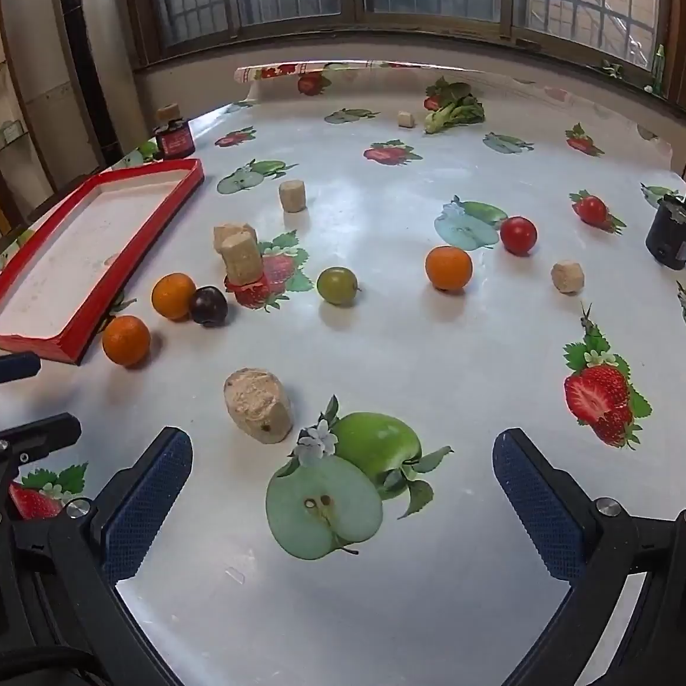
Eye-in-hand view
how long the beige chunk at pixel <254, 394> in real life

4.5 cm

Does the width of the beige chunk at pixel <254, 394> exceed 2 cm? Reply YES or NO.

YES

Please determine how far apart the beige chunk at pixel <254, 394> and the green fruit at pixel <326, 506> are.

6.9 cm

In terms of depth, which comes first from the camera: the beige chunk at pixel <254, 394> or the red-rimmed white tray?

The beige chunk

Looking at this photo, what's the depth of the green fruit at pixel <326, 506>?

16.8 cm

